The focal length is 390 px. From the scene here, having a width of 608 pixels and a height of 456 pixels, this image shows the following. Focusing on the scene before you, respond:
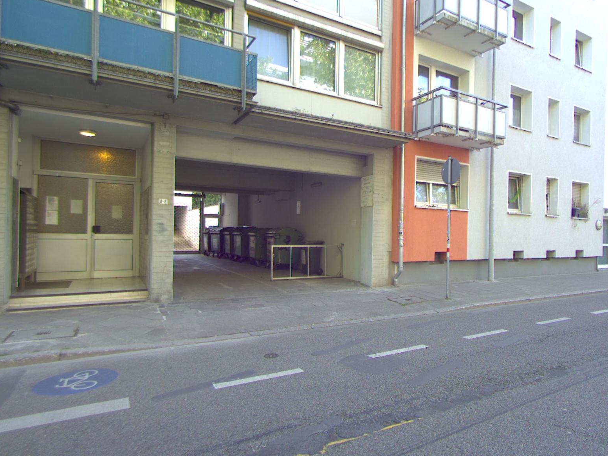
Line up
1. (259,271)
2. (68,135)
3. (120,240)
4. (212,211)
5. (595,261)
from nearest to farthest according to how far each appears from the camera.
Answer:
(68,135), (120,240), (259,271), (595,261), (212,211)

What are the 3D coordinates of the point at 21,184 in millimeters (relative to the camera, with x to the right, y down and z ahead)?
(-6005, -882, 8662)

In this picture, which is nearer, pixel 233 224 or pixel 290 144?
pixel 290 144

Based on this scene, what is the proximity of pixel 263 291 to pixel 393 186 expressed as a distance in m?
4.32

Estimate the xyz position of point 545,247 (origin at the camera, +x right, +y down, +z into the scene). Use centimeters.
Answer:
(889, 69, 1364)

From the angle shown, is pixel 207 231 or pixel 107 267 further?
pixel 207 231

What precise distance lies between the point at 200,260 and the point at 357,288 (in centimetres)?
823

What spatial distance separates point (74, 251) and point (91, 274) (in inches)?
24.4

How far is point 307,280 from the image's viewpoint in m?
10.2

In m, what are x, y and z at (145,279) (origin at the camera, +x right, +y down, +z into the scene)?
(-3.10, 0.97, 7.80)

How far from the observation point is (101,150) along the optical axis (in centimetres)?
949

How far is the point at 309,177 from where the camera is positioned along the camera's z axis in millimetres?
13468

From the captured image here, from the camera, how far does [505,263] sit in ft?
41.0

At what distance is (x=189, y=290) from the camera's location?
848 centimetres

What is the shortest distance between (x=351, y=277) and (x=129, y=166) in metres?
6.32

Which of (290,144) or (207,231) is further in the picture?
(207,231)

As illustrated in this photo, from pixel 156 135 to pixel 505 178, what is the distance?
10.4 m

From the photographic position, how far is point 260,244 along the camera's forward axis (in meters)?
14.7

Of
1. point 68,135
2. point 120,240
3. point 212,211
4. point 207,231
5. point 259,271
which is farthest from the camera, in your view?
point 212,211

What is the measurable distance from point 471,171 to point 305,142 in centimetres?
554

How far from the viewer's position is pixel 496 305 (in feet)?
26.5

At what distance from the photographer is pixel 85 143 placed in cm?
931

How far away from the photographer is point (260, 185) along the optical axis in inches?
557
